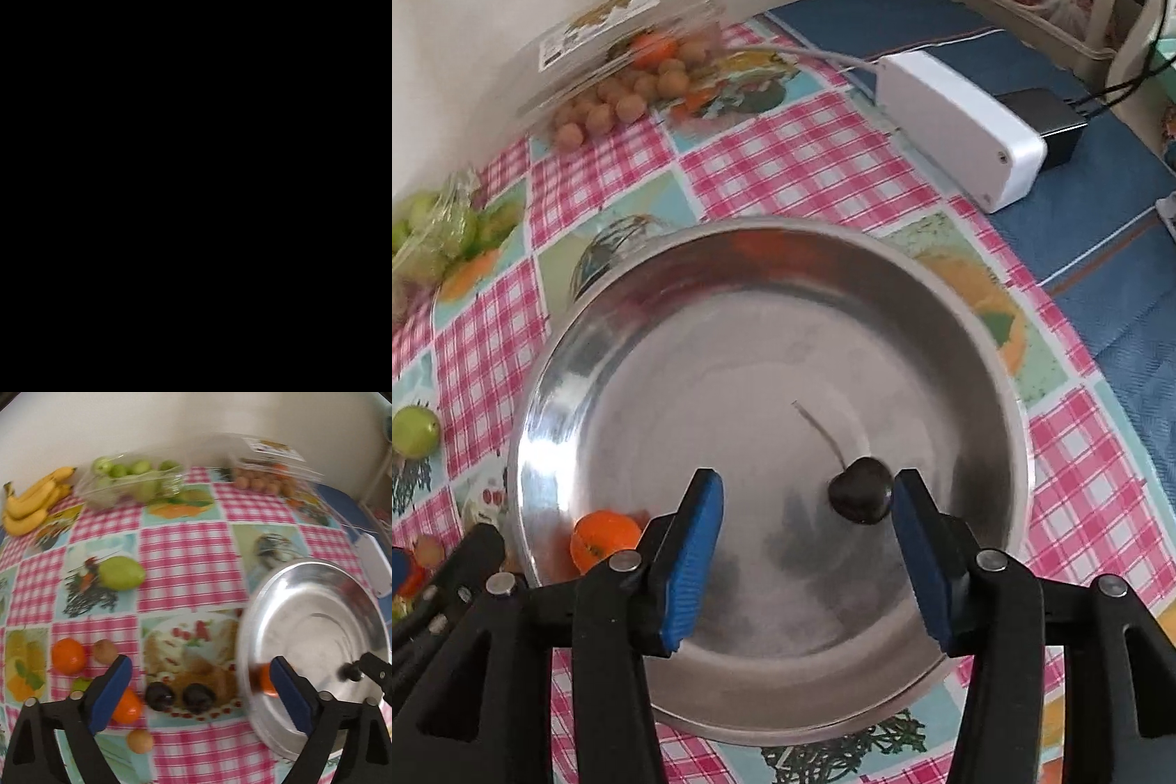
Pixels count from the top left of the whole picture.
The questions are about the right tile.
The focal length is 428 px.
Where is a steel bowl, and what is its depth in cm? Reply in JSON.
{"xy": [639, 338], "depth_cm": 21.5}
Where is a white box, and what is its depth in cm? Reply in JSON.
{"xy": [959, 125], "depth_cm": 19.4}
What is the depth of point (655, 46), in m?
0.225
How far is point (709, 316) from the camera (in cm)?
21.6
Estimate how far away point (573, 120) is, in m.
0.278
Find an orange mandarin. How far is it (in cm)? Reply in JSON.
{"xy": [605, 536], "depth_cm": 16.5}
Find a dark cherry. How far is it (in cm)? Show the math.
Pixel: (861, 498)
Edge pixels: (844, 469), (883, 518)
Span in the image = √((883 − 844)² + (518 − 469)²) = 63 px
Actual span ≈ 2.5 cm
Depth = focal length × actual span / span in the image = 428 × 2.5 / 63 = 17.0 cm
